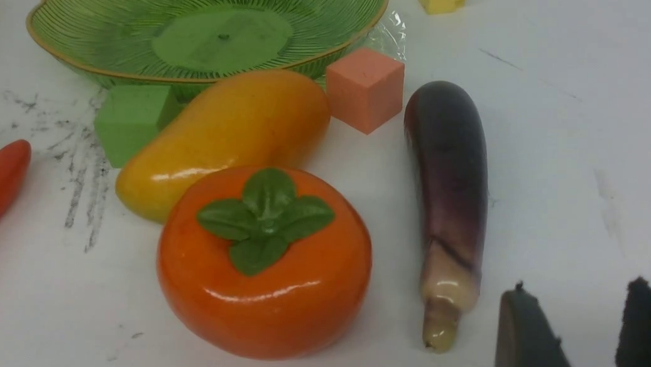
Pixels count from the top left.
The camera sees the eggplant seen at (450, 177) at a depth of 273 mm.
Point (618, 275) has a depth from the camera of 272 mm.
From the eggplant seen at (450, 177) to point (262, 363) it is 121 mm.
Weighing point (383, 284) against point (393, 126) for camera distance, the nearer is point (383, 284).
The photo places point (141, 197) at a depth of 278 mm.
The depth of point (262, 363) is 244 mm.
Measured from the camera, point (382, 251) is 289 mm away.
